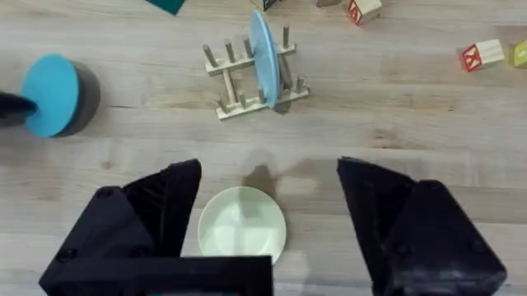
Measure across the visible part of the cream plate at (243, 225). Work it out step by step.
Physical span ~ 11.4 cm
Opposite edges: (199, 218), (286, 228)
Span in the image = sqrt((286 - 199)**2 + (228 - 218)**2) = 88 px
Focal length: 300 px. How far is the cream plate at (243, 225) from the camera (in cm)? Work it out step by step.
Distance from the camera = focal length * physical span / span in the image = 300 * 11.4 / 88 = 38.9 cm
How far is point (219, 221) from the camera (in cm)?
39.5
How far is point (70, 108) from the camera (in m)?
0.407
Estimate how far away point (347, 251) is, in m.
0.388
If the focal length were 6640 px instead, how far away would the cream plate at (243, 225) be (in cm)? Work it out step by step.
Distance from the camera = focal length * physical span / span in the image = 6640 * 11.4 / 88 = 860.2 cm
